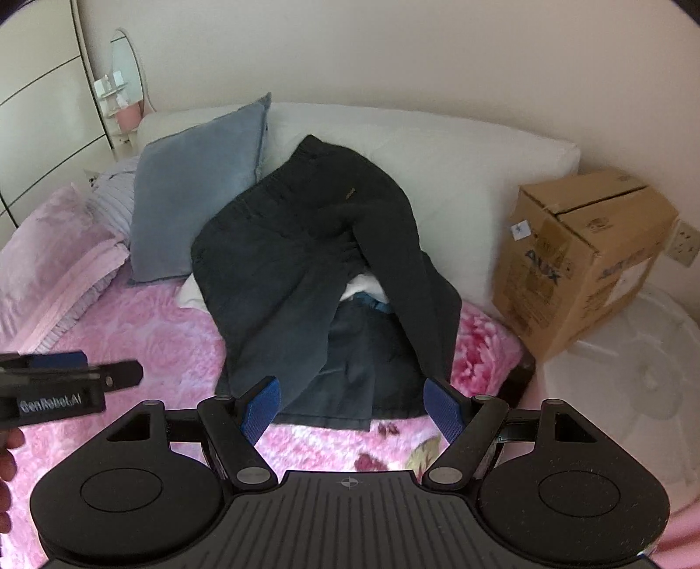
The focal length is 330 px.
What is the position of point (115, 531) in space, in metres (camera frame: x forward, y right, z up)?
(0.033, -0.039, -0.038)

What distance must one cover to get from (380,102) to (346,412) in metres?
0.61

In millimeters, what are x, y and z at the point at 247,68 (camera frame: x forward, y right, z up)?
(701, -285, 652)

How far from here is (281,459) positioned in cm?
39.4

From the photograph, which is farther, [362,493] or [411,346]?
[411,346]

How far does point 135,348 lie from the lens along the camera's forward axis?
0.56m

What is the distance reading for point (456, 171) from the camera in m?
0.48

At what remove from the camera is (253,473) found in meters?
0.06

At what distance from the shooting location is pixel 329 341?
1.426ft

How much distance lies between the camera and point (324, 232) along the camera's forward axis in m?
0.53

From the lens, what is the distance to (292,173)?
0.57 metres

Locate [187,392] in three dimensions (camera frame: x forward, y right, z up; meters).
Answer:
(0.486, -0.273, -0.148)

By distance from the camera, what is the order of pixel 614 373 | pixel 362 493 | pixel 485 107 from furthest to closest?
pixel 485 107, pixel 614 373, pixel 362 493

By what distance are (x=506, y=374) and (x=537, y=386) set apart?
6.3 centimetres

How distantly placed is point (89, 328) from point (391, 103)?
0.87 metres

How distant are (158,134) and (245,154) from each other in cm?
60.6

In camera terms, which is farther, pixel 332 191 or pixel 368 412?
pixel 332 191

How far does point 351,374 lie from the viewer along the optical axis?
433 millimetres

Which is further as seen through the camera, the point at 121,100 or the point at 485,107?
the point at 121,100

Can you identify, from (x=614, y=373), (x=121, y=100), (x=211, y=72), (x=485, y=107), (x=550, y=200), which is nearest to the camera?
(x=550, y=200)

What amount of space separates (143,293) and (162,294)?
0.07 meters

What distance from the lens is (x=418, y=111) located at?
0.52 metres

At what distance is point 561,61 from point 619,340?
49.6 centimetres
